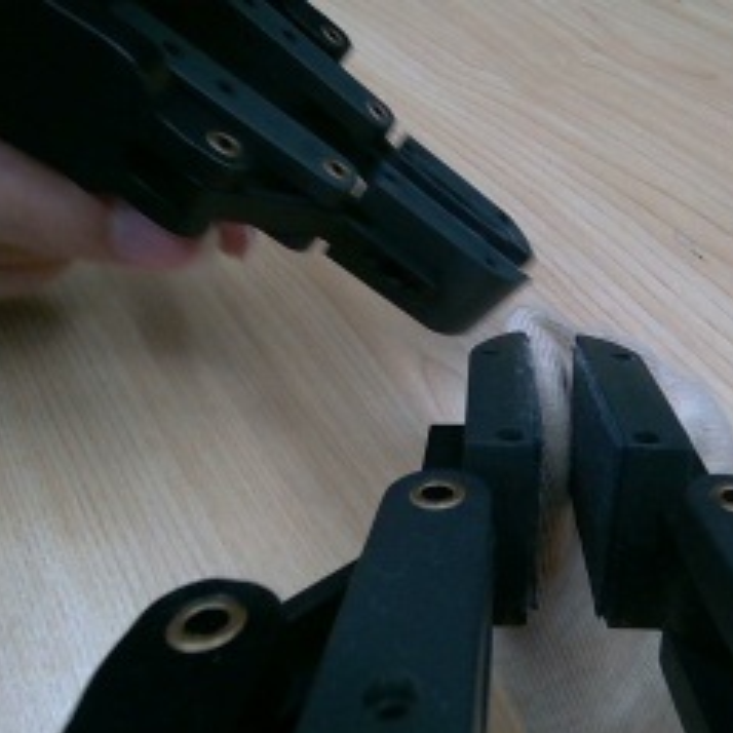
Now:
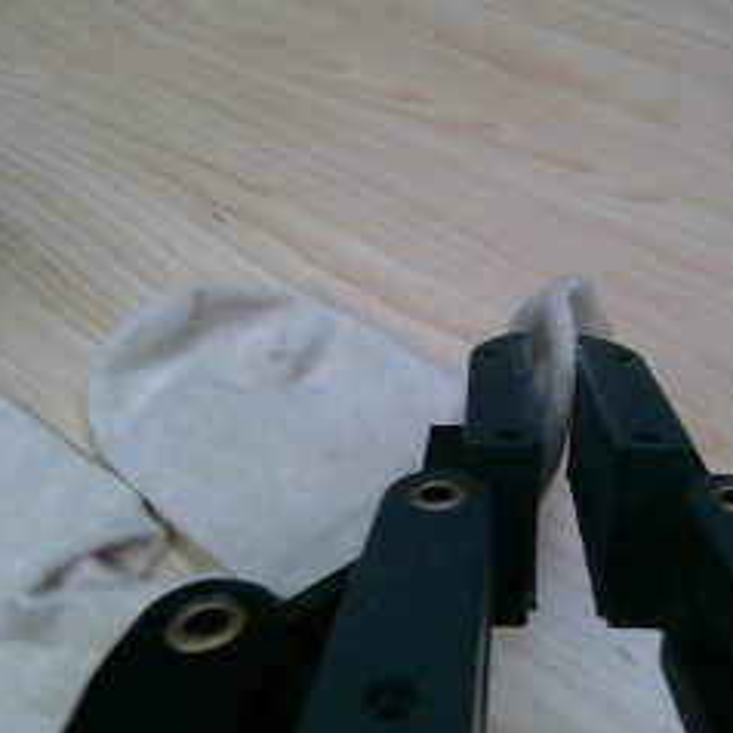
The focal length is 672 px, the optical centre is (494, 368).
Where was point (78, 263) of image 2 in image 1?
[577, 277]
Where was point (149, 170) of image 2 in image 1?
[620, 194]
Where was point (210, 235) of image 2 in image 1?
[695, 272]
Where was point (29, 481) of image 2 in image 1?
hidden
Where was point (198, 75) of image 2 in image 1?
[642, 102]
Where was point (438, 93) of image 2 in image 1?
out of view
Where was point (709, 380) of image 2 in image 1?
out of view
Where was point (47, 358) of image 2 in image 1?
hidden
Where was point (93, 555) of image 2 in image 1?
hidden
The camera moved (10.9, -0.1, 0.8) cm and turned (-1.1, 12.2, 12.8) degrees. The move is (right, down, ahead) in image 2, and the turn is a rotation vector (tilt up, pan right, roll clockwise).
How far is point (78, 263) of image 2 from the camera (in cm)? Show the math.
In image 1: (577, 277)
Lens distortion: small
Corrected for the turn = (577, 277) rotated by (1.1, -12.2, -12.8) degrees = (411, 264)
Shift in x = 411 - 78 = 333 px
Pixels from centre = 411 - 494 = -83 px
Depth = (focal length * move right - pixels from centre * move ahead) / shift = (672 * 10.9 - (-83) * 0.8) / 333 = (7324.8 - (-66.4)) / 333 = 7391.2 / 333 = 22.2 cm
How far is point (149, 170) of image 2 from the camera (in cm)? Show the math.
In image 1: (620, 194)
Lens distortion: small
Corrected for the turn = (620, 194) rotated by (1.1, -12.2, -12.8) degrees = (434, 175)
Shift in x = 434 - 149 = 285 px
Pixels from centre = 434 - 494 = -60 px
Depth = (focal length * move right - pixels from centre * move ahead) / shift = (672 * 10.9 - (-60) * 0.8) / 285 = (7324.8 - (-48)) / 285 = 7372.8 / 285 = 25.9 cm
